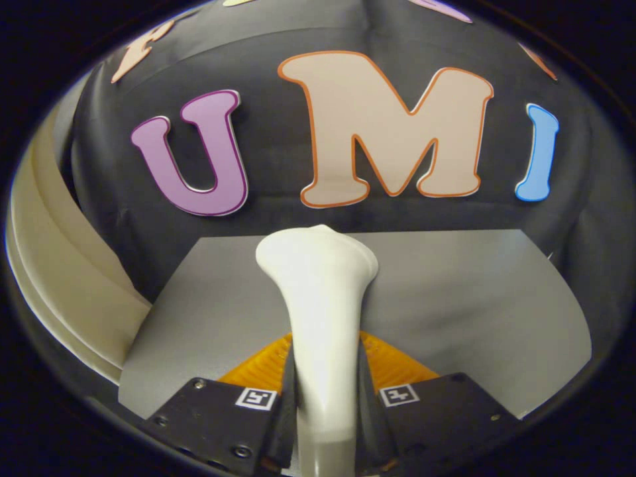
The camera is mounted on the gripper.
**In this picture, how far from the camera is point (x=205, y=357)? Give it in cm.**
13.4 cm

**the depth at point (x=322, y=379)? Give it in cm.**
9.3 cm

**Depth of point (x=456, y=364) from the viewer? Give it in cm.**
10.7 cm

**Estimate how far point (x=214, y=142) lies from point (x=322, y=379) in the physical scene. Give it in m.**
0.386 m

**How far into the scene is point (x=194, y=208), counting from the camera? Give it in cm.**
41.4 cm

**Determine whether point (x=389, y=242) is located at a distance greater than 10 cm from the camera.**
Yes

